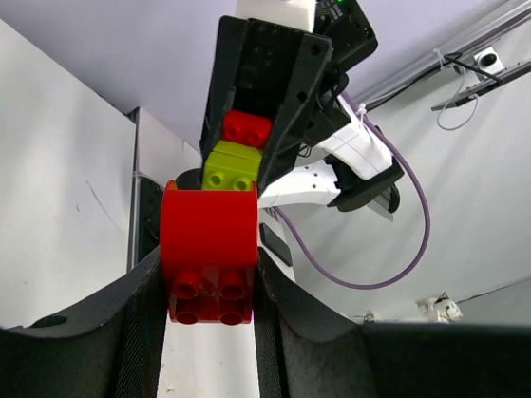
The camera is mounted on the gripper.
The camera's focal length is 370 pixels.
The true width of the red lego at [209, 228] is 2.9 cm.
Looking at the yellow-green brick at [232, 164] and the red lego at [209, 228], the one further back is the yellow-green brick.
